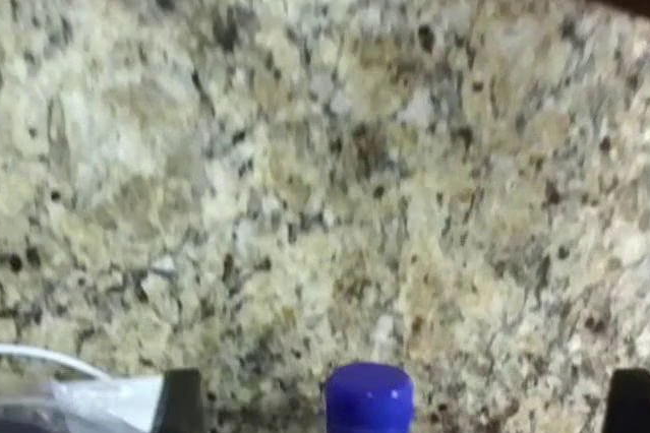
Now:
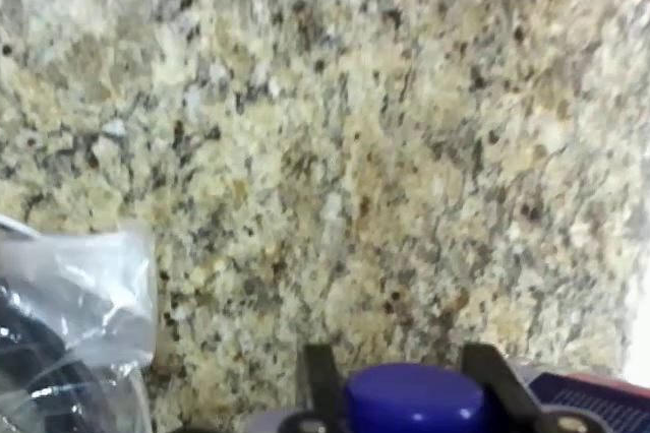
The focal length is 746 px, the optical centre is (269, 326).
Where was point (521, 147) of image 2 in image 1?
[593, 261]
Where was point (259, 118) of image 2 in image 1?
[312, 247]
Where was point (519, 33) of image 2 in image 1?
[606, 142]
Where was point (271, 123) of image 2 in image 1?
[324, 251]
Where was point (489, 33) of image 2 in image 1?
[572, 145]
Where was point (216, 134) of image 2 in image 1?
[266, 265]
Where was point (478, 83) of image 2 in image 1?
[553, 198]
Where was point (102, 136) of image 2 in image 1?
[151, 273]
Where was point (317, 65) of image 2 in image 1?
[377, 191]
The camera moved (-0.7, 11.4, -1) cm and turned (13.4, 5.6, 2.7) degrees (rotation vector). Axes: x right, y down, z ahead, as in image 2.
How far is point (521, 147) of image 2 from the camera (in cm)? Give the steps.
In image 1: (593, 261)
Lens distortion: small
Without the rotation = (593, 261) rotated by (-13.4, -5.6, -2.7) degrees = (511, 423)
Parallax in y = 423 − 147 = 276 px
Pixels from centre = 423 − 326 = 97 px
Depth = (focal length × move down − pixels from centre × move ahead) / parallax = (746 × 11.4 − 97 × (-1)) / 276 = (8504.4 − (-97)) / 276 = 8601.4 / 276 = 31.2 cm
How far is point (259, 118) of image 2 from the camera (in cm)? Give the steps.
In image 1: (312, 247)
Lens distortion: small
Without the rotation = (312, 247) rotated by (-13.4, -5.6, -2.7) degrees = (239, 422)
Parallax in y = 422 − 118 = 304 px
Pixels from centre = 422 − 326 = 96 px
Depth = (focal length × move down − pixels from centre × move ahead) / parallax = (746 × 11.4 − 96 × (-1)) / 304 = (8504.4 − (-96)) / 304 = 8600.4 / 304 = 28.3 cm
